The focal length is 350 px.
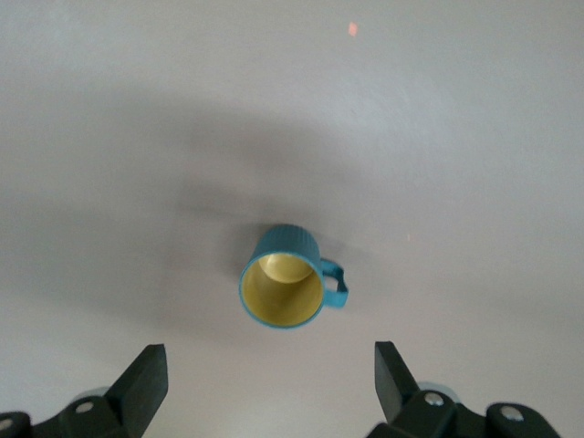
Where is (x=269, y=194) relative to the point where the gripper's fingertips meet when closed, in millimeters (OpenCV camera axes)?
(-17, -89, 242)

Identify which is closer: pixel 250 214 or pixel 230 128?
pixel 230 128

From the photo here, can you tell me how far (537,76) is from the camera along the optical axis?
35.5cm

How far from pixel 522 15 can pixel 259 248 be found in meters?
0.345

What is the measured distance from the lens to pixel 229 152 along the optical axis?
1.298 feet

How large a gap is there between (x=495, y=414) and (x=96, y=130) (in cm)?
44.0

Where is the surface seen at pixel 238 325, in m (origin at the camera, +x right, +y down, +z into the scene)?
(-0.072, 0.136, 0.456)

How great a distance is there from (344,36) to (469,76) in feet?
0.441

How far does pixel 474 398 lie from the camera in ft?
1.518

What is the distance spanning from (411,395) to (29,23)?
0.489m

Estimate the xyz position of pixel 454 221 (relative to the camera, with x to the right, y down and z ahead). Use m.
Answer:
(0.183, 0.001, 0.400)

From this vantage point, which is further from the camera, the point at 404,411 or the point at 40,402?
the point at 40,402

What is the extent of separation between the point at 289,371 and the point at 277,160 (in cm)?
28.0

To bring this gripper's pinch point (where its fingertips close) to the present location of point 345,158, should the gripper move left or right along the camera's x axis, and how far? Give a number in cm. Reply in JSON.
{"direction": "right", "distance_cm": 6.7}

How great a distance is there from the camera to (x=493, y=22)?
34.4 cm

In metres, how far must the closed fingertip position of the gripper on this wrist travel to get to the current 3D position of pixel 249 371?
0.346

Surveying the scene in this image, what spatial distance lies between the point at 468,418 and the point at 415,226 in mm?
320

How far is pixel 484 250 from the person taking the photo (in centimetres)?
40.8

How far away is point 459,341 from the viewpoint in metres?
0.442

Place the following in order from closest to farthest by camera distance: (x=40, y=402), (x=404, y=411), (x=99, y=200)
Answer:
(x=404, y=411) → (x=99, y=200) → (x=40, y=402)

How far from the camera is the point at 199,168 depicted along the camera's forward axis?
402mm

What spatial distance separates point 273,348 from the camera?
46.2 centimetres

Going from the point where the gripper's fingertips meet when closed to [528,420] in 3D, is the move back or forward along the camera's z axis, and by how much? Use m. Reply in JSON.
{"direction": "back", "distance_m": 0.072}

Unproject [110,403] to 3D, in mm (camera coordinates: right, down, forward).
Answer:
(-58, 59, 112)

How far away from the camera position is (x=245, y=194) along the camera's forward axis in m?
0.408

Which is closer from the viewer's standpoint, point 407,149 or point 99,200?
point 407,149

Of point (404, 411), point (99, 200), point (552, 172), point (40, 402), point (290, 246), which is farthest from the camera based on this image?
point (40, 402)
